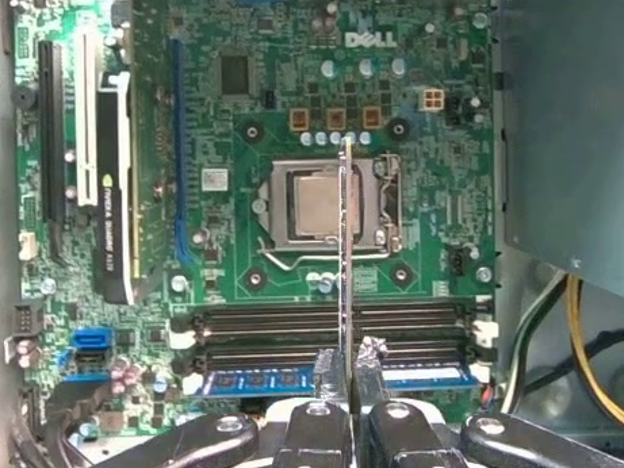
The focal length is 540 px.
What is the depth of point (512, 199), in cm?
28.0
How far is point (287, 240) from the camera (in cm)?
27.1
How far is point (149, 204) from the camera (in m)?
0.217
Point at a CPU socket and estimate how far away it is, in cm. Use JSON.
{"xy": [302, 188], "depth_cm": 27.0}
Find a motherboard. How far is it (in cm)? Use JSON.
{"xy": [190, 100], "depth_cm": 27.4}
